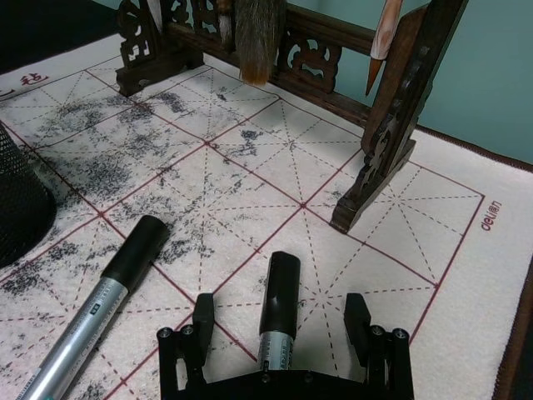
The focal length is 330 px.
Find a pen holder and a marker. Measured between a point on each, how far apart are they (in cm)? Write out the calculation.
Pen holder: at (27, 202), depth ≈ 20.1 cm
Marker: at (48, 383), depth ≈ 14.7 cm
Gap across the image ≈ 9.6 cm
Depth gap = 20.1 - 14.7 = 5.4 cm
Straight-line distance = sqrt(gap across the image^2 + depth gap^2) = sqrt(9.6^2 + 5.4^2) = 11.0 cm
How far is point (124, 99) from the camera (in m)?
0.327
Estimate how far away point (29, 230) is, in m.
0.206
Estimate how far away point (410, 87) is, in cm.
17.5
